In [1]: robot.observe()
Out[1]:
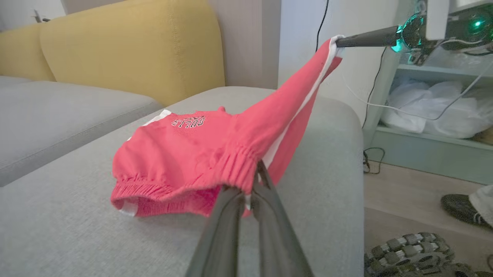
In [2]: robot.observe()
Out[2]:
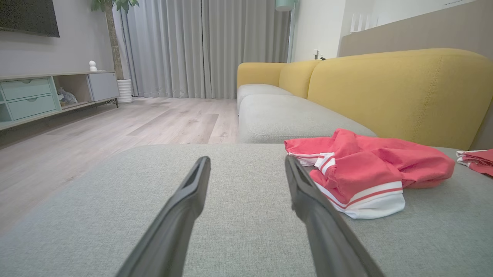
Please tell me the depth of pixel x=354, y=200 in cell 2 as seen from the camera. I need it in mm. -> Its depth is about 259 millimetres.
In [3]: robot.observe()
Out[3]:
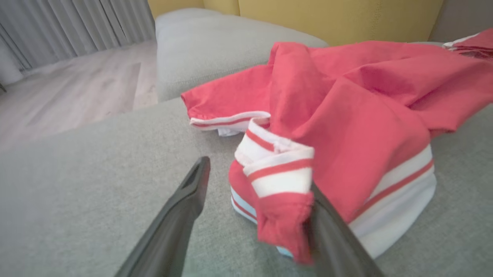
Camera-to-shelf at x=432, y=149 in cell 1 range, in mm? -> Its depth is about 756 millimetres.
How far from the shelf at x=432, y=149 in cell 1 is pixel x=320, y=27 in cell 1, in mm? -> ~736 millimetres
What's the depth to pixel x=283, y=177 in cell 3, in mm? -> The camera is 77 millimetres from pixel x=283, y=177 in cell 3.
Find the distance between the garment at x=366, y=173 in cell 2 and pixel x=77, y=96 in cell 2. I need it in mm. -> Straight line: 2946 millimetres.
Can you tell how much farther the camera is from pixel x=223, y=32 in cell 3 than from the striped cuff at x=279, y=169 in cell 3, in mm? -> The gap is 625 millimetres.
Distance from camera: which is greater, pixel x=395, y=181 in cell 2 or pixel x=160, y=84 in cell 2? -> The farther one is pixel x=160, y=84 in cell 2.
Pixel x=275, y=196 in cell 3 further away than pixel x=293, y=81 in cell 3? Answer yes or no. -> No.
